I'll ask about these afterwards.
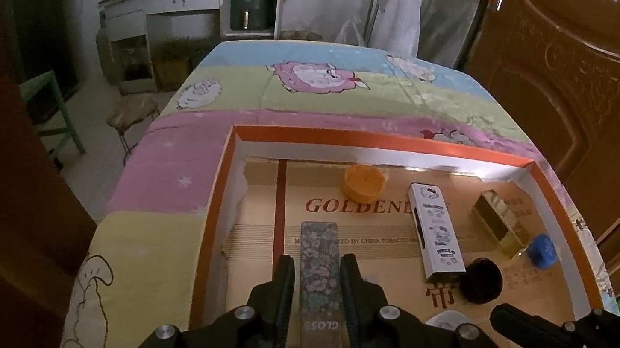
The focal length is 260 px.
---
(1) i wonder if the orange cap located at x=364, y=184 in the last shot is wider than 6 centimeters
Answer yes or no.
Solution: No
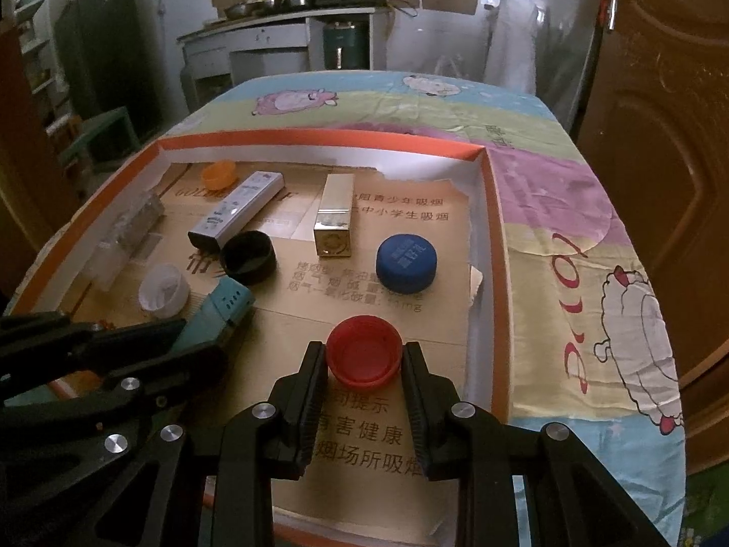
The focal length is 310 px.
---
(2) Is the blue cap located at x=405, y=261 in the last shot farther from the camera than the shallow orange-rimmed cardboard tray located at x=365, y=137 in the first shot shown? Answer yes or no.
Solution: No
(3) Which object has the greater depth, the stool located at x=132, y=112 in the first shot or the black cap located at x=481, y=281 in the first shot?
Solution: The stool
